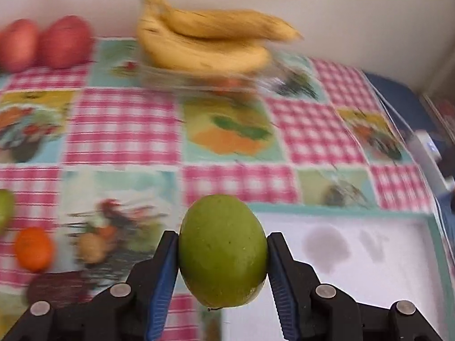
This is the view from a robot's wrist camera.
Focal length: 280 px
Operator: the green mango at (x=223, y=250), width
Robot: 3.5 centimetres
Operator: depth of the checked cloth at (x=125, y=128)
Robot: 28.1 centimetres
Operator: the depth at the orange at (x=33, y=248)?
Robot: 17.1 centimetres
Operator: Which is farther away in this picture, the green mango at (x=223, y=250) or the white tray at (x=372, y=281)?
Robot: The white tray
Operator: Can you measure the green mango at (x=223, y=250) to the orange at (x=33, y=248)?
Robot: 16.5 centimetres
